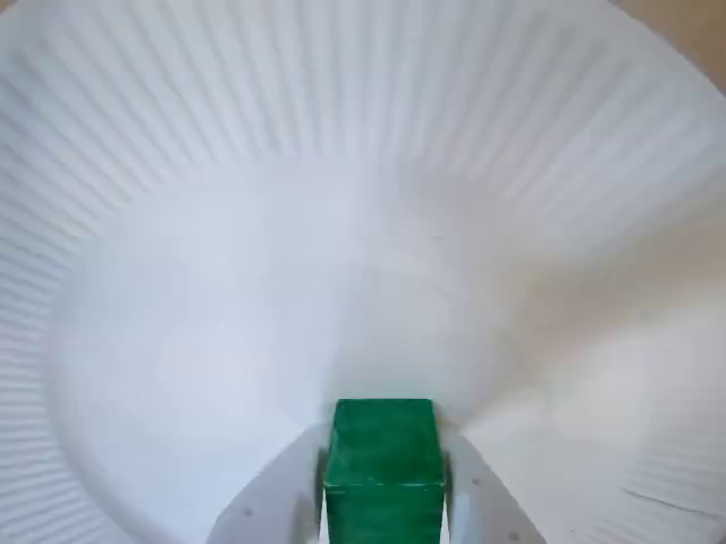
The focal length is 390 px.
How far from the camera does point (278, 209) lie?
0.078 metres

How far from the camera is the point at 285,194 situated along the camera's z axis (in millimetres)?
77

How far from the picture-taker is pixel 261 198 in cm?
7.7
